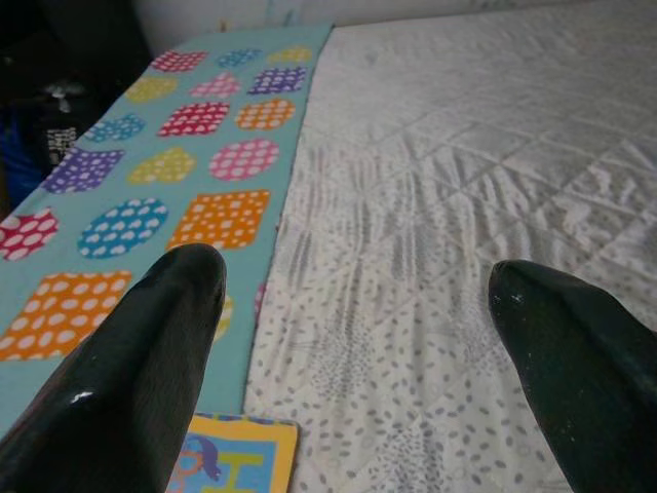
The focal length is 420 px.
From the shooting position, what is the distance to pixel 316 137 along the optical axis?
0.773m

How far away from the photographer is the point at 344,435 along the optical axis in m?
0.367

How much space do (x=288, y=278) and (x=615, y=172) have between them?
485mm

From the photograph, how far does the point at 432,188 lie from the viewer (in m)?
0.611

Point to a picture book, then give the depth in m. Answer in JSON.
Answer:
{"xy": [231, 457], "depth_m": 0.356}

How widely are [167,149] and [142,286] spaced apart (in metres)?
0.813

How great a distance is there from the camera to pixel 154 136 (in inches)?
33.71

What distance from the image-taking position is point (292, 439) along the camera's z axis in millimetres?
361

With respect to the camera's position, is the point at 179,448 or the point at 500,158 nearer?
the point at 179,448

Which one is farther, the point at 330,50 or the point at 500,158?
the point at 330,50

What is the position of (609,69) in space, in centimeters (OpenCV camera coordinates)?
(55.9, -36.0, 83.1)

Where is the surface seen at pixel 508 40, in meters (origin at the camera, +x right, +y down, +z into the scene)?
(0.432, -0.507, 1.008)

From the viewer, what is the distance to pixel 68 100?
1137mm

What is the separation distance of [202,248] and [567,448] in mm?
82

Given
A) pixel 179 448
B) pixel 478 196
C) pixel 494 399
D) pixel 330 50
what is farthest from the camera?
pixel 330 50

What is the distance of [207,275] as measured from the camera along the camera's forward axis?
0.293ft

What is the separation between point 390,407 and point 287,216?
0.322 metres

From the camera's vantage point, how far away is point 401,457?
0.348 metres
